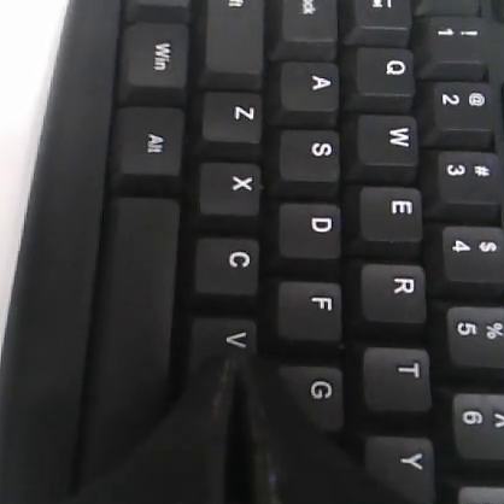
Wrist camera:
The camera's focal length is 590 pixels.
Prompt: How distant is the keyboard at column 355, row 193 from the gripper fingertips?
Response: 6.3 centimeters

